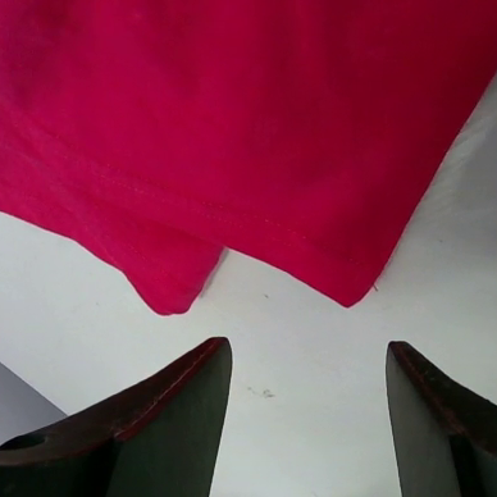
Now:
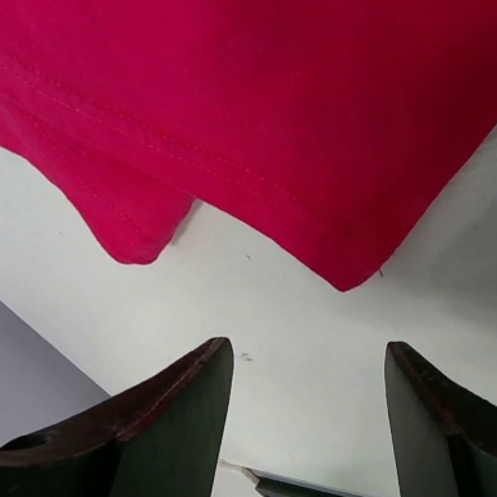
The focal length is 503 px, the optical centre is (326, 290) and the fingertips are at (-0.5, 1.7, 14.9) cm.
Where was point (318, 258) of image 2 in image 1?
[323, 279]
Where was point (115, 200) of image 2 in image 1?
[160, 260]
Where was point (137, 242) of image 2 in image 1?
[176, 294]
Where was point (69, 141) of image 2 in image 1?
[124, 216]
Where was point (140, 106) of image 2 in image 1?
[185, 181]
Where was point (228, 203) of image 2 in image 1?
[249, 246]
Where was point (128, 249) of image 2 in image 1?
[168, 301]
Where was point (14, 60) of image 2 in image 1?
[91, 159]
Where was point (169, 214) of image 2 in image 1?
[202, 266]
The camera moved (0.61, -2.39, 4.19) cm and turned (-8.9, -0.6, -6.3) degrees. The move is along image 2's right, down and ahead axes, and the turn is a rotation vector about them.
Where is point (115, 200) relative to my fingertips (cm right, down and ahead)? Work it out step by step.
In image 1: (160, 260)
Lens distortion: small
Corrected for the turn = (160, 260) rotated by (8.9, 0.6, 6.3) degrees = (171, 162)
Parallax in x = 171 - 115 = 56 px
Pixels from centre = 171 - 326 = -155 px
Depth = (focal length * move right - pixels from centre * move ahead) / parallax = (503 * 0.61 - (-155) * 4.19) / 56 = (306.83 - (-649.45)) / 56 = 956.28 / 56 = 17.1 cm
Right of the camera = (x - centre x) * depth / focal length = (115 - 326) * 17.1 / 503 = -7.2 cm
Down from the camera = (y - centre y) * depth / focal length = (200 - 290) * 17.1 / 503 = -3.1 cm
Offset = (right, down, depth) - fingertips = (-7.2, -3.1, 17.1) - (-0.5, 1.7, 14.9) = (-6.7, -4.8, 2.2) cm
If I closed now, would that point be between the fingertips? no
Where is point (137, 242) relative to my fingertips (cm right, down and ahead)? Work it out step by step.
In image 1: (176, 294)
Lens distortion: small
Corrected for the turn = (176, 294) rotated by (8.9, 0.6, 6.3) degrees = (185, 199)
Parallax in x = 185 - 137 = 48 px
Pixels from centre = 185 - 326 = -141 px
Depth = (focal length * move right - pixels from centre * move ahead) / parallax = (503 * 0.61 - (-141) * 4.19) / 48 = (306.83 - (-590.79)) / 48 = 897.62 / 48 = 18.7 cm
Right of the camera = (x - centre x) * depth / focal length = (137 - 326) * 18.7 / 503 = -7.0 cm
Down from the camera = (y - centre y) * depth / focal length = (242 - 290) * 18.7 / 503 = -1.8 cm
Offset = (right, down, depth) - fingertips = (-7.0, -1.8, 18.7) - (-0.5, 1.7, 14.9) = (-6.5, -3.5, 3.8) cm
If I closed now, would that point be between the fingertips? no
